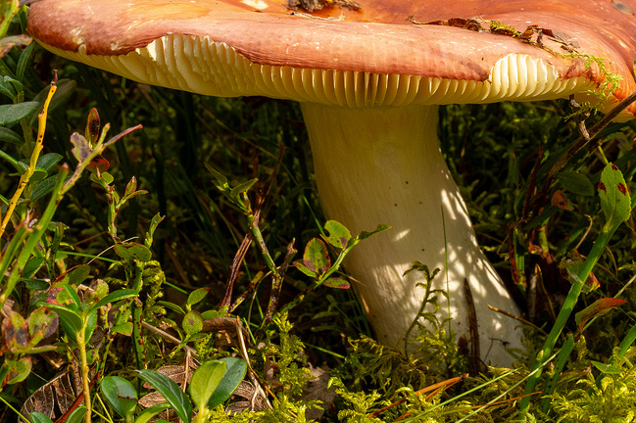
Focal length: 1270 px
Find the depth of the surface at (485,65). (Unit: millimetres) -> about 185 millimeters
Of the white mushroom stem and the surface at (185,419), which has the smaller depth? -> the surface at (185,419)
distance camera the surface at (328,272)
(Unit: millimetres) -> about 208 millimeters
Please tell me the depth of the surface at (478,339) as seen from the camera. (Unit: millimetres) -> about 234 millimeters
Taking depth into account, what's the distance between the surface at (478,339) and the white mushroom stem at (416,218)? (Unit: millimetres) -> about 25 millimeters
What's the length of the vector from the surface at (185,419) to the surface at (328,272)? (Unit: millimetres) -> about 43 millimeters
